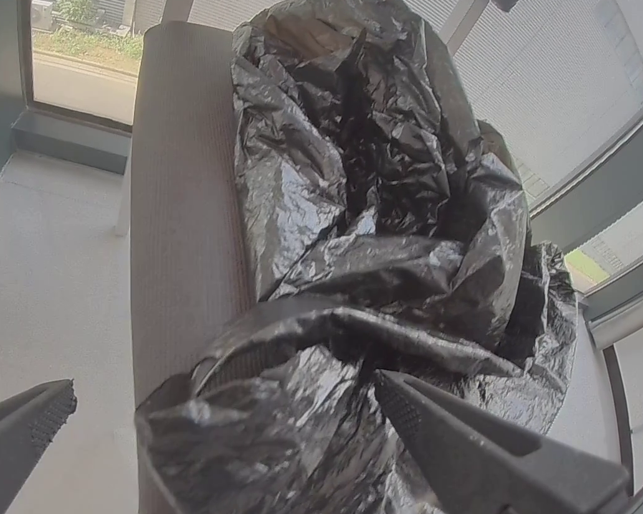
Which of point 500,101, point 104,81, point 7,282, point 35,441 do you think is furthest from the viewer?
point 500,101

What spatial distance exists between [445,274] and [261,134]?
0.100m

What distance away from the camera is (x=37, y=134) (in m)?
0.437

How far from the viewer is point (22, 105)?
40.3cm

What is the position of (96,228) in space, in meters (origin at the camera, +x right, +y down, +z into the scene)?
(-0.413, -0.047, 0.501)

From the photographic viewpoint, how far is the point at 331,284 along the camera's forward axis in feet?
0.405

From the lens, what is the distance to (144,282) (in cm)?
12.3

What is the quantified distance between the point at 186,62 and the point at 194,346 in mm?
203

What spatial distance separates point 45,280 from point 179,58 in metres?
0.458

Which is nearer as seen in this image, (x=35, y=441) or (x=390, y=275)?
(x=35, y=441)

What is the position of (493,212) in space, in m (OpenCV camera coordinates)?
(0.075, -0.017, 0.139)

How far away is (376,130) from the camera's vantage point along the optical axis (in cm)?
16.3

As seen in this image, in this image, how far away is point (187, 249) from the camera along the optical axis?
132 mm

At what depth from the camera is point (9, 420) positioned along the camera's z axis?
48mm

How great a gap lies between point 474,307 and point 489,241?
2.7 centimetres

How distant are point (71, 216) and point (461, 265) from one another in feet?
2.051

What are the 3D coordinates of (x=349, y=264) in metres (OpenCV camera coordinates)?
(0.010, 0.003, 0.126)

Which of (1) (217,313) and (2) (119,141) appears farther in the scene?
(2) (119,141)

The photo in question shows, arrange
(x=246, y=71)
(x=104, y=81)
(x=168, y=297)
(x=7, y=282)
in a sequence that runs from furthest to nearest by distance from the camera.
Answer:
(x=104, y=81)
(x=7, y=282)
(x=246, y=71)
(x=168, y=297)

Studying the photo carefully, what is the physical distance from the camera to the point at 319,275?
0.407ft

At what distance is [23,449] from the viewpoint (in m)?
0.052

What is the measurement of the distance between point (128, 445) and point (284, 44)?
54.8 centimetres

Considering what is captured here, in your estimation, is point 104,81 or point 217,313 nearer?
point 217,313
